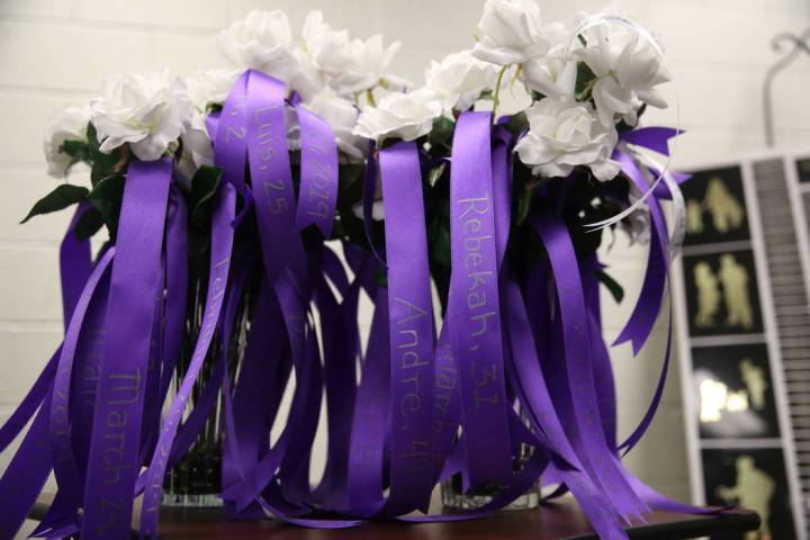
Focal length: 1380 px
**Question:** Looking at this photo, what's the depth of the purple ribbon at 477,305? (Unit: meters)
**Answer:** 1.078 meters

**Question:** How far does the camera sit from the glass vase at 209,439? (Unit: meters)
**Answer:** 1.242 meters

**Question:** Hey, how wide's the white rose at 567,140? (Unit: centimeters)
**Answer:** 7.7 centimeters

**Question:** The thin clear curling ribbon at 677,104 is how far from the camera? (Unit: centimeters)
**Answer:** 107.7 centimeters

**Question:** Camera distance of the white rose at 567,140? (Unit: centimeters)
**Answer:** 110.8 centimeters

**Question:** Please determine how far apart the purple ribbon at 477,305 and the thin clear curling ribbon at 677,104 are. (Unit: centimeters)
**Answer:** 22.1 centimeters

